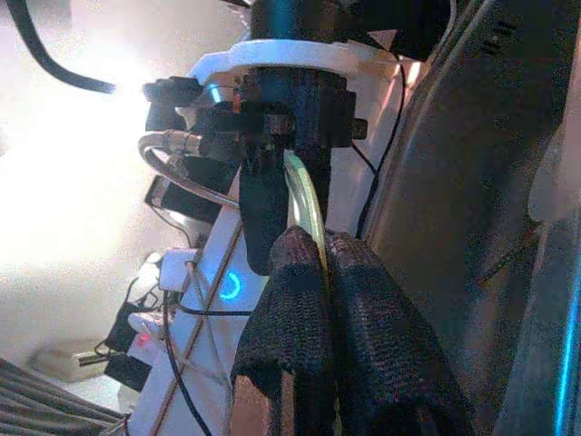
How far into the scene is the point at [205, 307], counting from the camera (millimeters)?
560 mm
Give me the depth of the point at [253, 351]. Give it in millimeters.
62 mm
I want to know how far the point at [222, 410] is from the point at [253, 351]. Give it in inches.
21.3 in
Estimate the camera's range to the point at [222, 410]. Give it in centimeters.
52.9 cm
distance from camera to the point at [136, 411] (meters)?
0.526 m
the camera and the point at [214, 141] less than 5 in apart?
no
